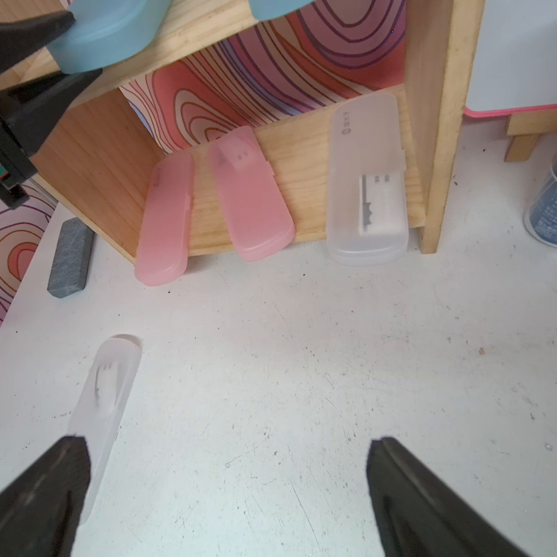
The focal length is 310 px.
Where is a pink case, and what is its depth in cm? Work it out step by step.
Pixel: (252, 204)
Edges: (220, 205), (275, 183)
Span in the image = √((275 - 220)² + (205 - 183)²) = 59 px
True span ≈ 7.6 cm
Distance = focal length × true span / span in the image = 310 × 7.6 / 59 = 39.9 cm
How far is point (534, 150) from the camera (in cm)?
35.7
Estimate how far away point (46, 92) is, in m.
0.208
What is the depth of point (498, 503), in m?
0.245
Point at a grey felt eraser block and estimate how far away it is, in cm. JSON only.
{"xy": [69, 269], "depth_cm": 58.6}
